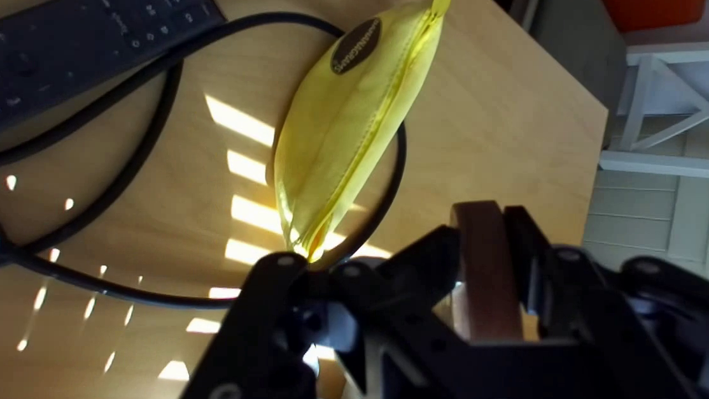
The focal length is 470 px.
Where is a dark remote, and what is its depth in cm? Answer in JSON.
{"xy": [97, 37], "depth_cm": 24.8}
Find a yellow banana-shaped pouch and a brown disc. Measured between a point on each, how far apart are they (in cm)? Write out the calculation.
Yellow banana-shaped pouch: at (352, 120), depth ≈ 31.7 cm
Brown disc: at (489, 280), depth ≈ 14.6 cm
Gap in the image plane ≈ 9.2 cm
Depth gap = 31.7 − 14.6 = 17.1 cm
Total distance = √(gap in the image plane² + depth gap²) = √(9.2² + 17.1²) = 19.4 cm
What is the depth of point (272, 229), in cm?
33.9
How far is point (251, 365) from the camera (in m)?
0.09
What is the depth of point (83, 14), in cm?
24.4
